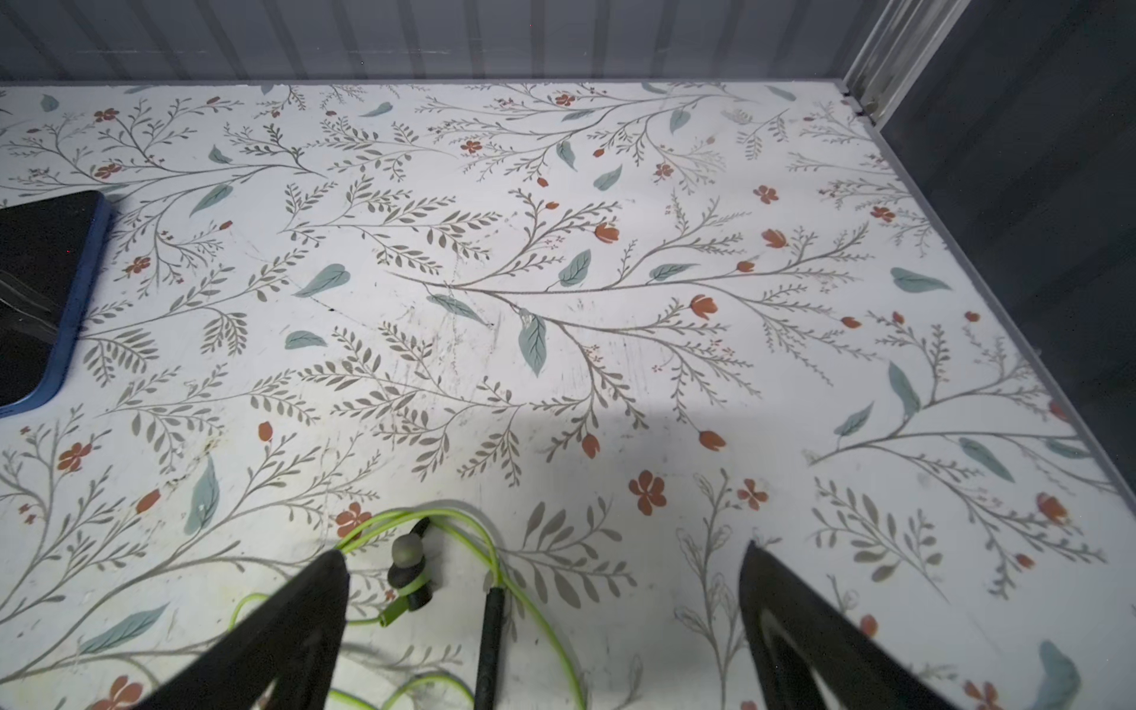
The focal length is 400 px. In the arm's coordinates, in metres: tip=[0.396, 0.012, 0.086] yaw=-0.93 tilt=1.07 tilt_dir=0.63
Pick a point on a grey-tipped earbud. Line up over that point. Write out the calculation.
Grey-tipped earbud: pixel (404, 552)
Where the gripper would land: (548, 602)
Error right in the image: about -0.054 m
Error up in the image: about 0.013 m
Image right, in the arm's axes = (cos(yaw), sin(yaw)) = (cos(-0.93), sin(-0.93)) = (0.598, -0.802)
Image up, in the arm's axes = (-sin(yaw), cos(yaw)) = (0.802, 0.598)
Move = error right * image right + error up * image up = -0.054 * (0.598, -0.802) + 0.013 * (0.802, 0.598) = (-0.022, 0.051) m
Goal = tip + move = (0.396, 0.012) + (-0.022, 0.051) = (0.374, 0.063) m
Length of the move = sqrt((-0.022)^2 + 0.051^2) = 0.056 m
Lined up to begin with (within 0.02 m)? 0.056 >= 0.02, so no
